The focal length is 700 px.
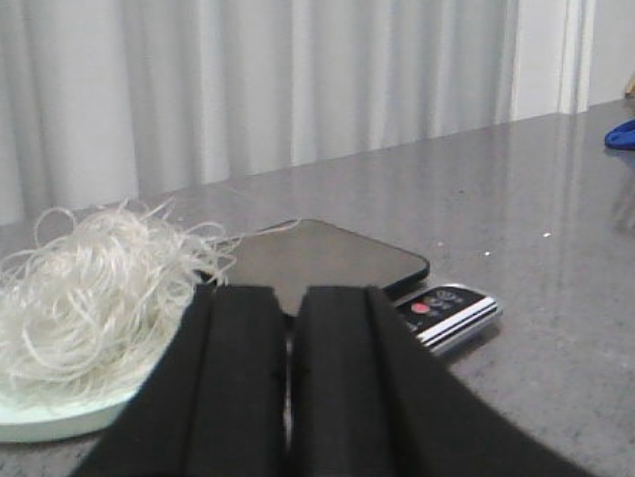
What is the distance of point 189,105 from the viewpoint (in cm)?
82.6

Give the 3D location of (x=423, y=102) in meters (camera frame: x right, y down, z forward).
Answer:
(0.162, -0.208, 1.065)

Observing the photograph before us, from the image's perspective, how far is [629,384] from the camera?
0.44 m

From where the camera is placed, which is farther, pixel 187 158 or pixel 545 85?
pixel 545 85

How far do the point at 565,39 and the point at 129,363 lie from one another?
3.431 feet

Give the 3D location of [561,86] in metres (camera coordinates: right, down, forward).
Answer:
(0.432, -0.270, 1.249)

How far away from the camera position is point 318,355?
99mm

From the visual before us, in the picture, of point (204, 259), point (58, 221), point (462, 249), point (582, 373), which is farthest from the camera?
point (58, 221)

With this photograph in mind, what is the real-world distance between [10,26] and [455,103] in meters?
0.68

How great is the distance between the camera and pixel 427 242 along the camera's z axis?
659 mm

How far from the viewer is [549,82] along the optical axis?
1232 mm

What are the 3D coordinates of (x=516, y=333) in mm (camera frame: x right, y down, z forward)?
(136, 64, 496)

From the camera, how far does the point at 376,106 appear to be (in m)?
0.99

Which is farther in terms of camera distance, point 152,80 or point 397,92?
point 397,92

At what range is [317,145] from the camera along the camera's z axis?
953 mm

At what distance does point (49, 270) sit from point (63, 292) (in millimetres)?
18

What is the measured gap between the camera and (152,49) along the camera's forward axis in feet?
2.59

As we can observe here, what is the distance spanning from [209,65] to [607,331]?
1.700 feet

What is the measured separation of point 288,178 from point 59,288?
0.48m

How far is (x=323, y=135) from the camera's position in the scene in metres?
0.96

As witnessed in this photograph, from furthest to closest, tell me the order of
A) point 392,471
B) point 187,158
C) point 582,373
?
1. point 187,158
2. point 582,373
3. point 392,471

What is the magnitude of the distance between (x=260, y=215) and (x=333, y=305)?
0.63 metres

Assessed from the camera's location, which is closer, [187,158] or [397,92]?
[187,158]
